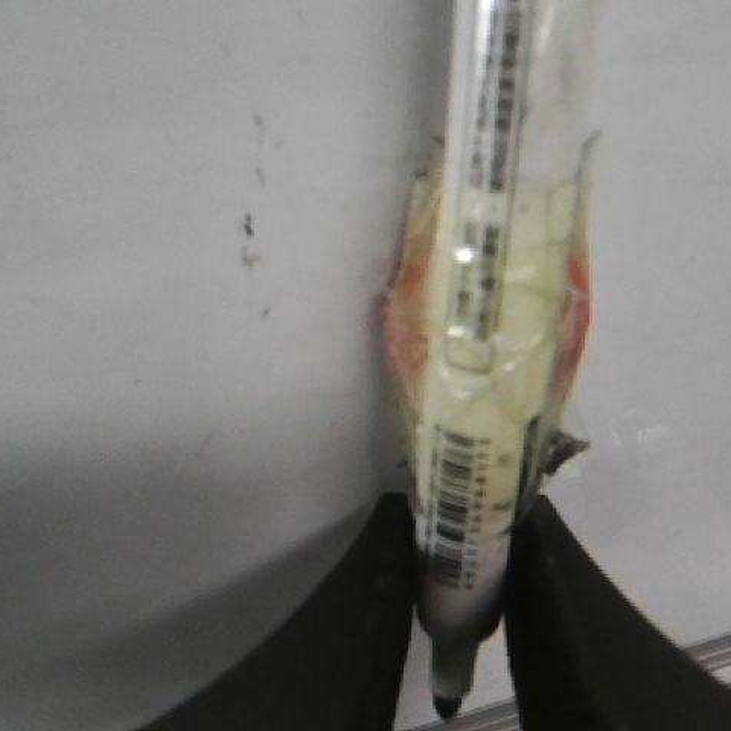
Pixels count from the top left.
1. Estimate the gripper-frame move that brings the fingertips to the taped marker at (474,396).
Right by 1 millimetre, up by 35 millimetres, back by 19 millimetres
